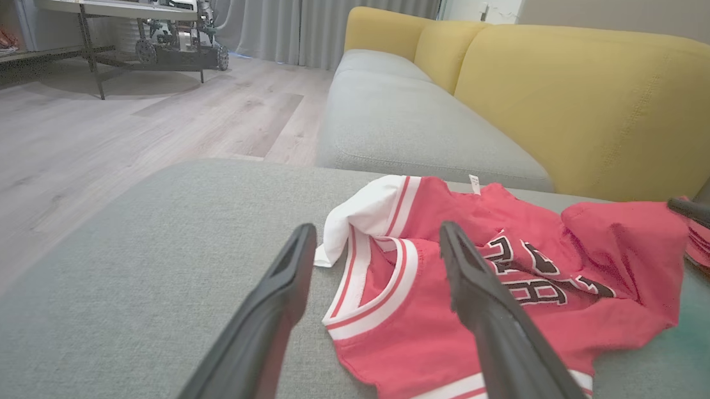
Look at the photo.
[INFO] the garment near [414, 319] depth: 234 millimeters
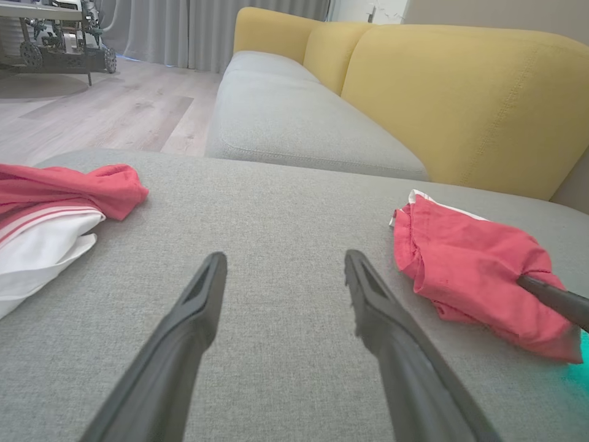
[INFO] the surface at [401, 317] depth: 75 millimeters
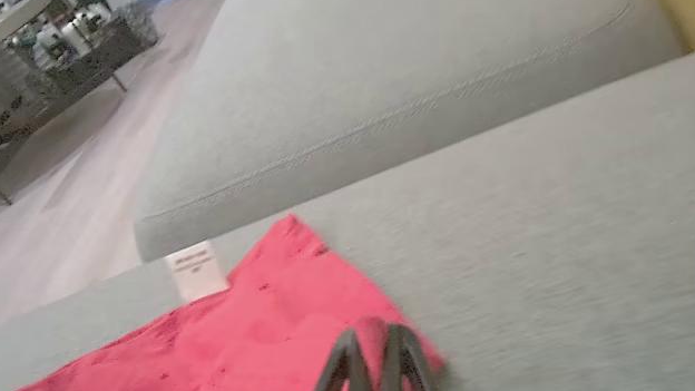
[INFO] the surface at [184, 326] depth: 279 millimeters
